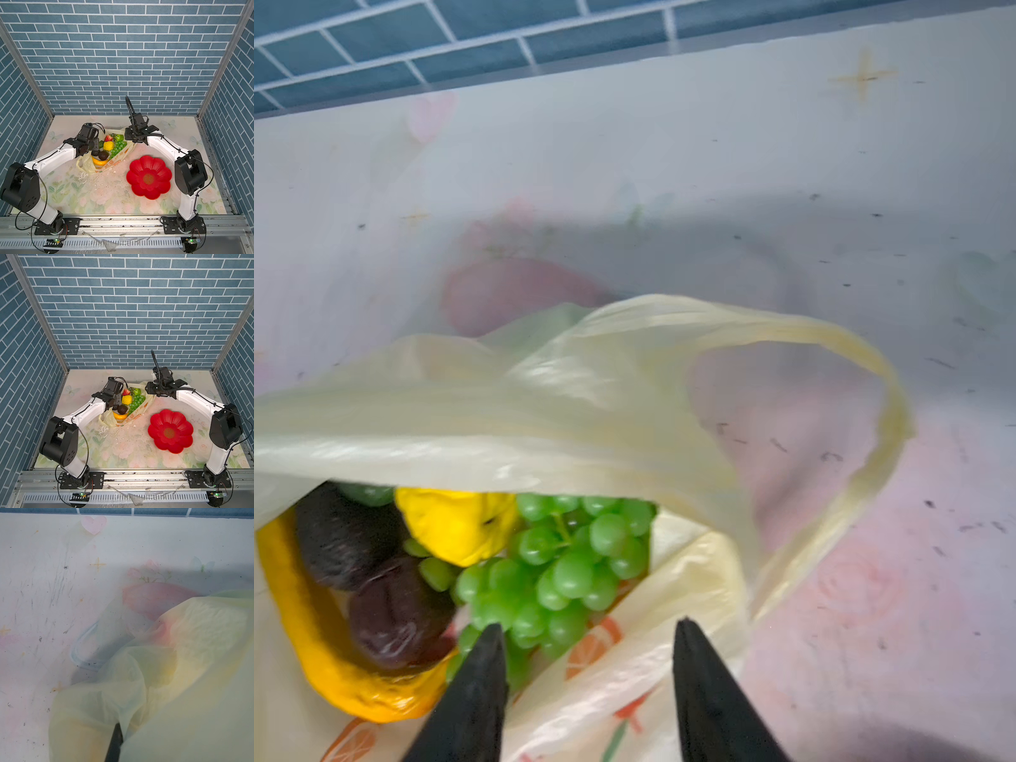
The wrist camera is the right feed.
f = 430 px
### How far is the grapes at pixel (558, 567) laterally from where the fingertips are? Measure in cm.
Approximately 1.0 centimetres to the left.

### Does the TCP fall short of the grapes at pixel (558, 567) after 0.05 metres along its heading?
Yes

